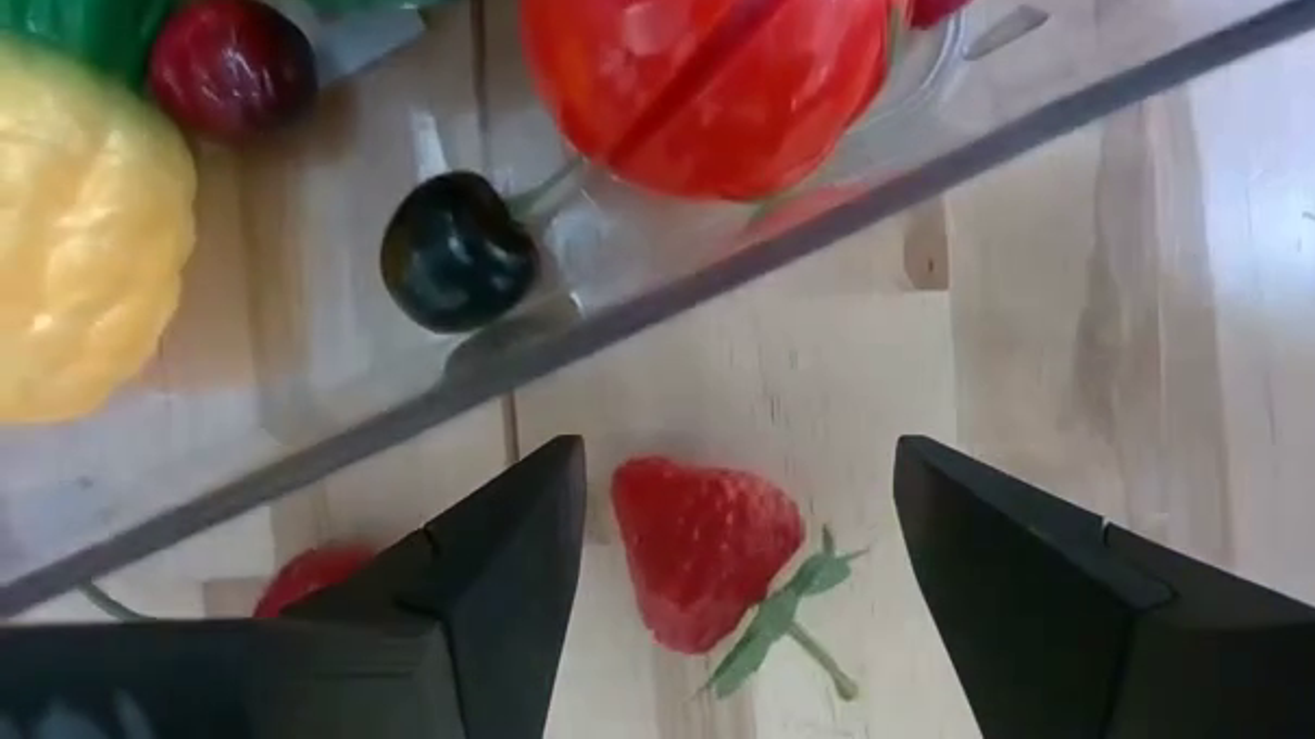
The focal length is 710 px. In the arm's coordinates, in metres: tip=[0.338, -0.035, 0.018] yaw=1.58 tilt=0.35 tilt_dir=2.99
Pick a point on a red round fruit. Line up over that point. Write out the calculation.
Red round fruit: pixel (707, 66)
Where the gripper would land: (739, 440)
Gap right in the picture: about -0.011 m
Gap up in the picture: about 0.051 m
Picture right, in the arm's axes = (cos(yaw), sin(yaw)) = (cos(1.58), sin(1.58)) = (-0.009, 1.000)
Picture up, in the arm's axes = (-sin(yaw), cos(yaw)) = (-1.000, -0.009)
Move = gap right * picture right + gap up * picture up = -0.011 * (-0.009, 1.000) + 0.051 * (-1.000, -0.009) = (-0.051, -0.011) m
Goal = tip + move = (0.338, -0.035) + (-0.051, -0.011) = (0.287, -0.046) m
Length of the move = sqrt((-0.051)^2 + (-0.011)^2) = 0.052 m
Already lined up (within 0.02 m)? 0.052 >= 0.02, so no
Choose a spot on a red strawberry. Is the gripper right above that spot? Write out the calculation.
Red strawberry: pixel (705, 548)
Where the gripper would land: (739, 440)
Gap right in the picture: about -0.008 m
Gap up in the picture: about -0.015 m
Picture right, in the arm's axes = (cos(yaw), sin(yaw)) = (cos(1.58), sin(1.58)) = (-0.009, 1.000)
Picture up, in the arm's axes = (-sin(yaw), cos(yaw)) = (-1.000, -0.009)
Move = gap right * picture right + gap up * picture up = -0.008 * (-0.009, 1.000) + (-0.015) * (-1.000, -0.009) = (0.015, -0.008) m
Goal = tip + move = (0.338, -0.035) + (0.015, -0.008) = (0.353, -0.043) m
Length of the move = sqrt(0.015^2 + (-0.008)^2) = 0.017 m
Lined up (within 0.02 m)? 0.017 < 0.02, so yes
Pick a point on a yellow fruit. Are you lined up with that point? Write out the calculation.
Yellow fruit: pixel (79, 231)
Where the gripper would land: (739, 440)
Gap right in the picture: about -0.090 m
Gap up in the picture: about 0.033 m
Picture right, in the arm's axes = (cos(yaw), sin(yaw)) = (cos(1.58), sin(1.58)) = (-0.009, 1.000)
Picture up, in the arm's axes = (-sin(yaw), cos(yaw)) = (-1.000, -0.009)
Move = gap right * picture right + gap up * picture up = -0.090 * (-0.009, 1.000) + 0.033 * (-1.000, -0.009) = (-0.032, -0.090) m
Goal = tip + move = (0.338, -0.035) + (-0.032, -0.090) = (0.306, -0.125) m
Length of the move = sqrt((-0.032)^2 + (-0.090)^2) = 0.096 m
Lined up (within 0.02 m)? 0.096 >= 0.02, so no
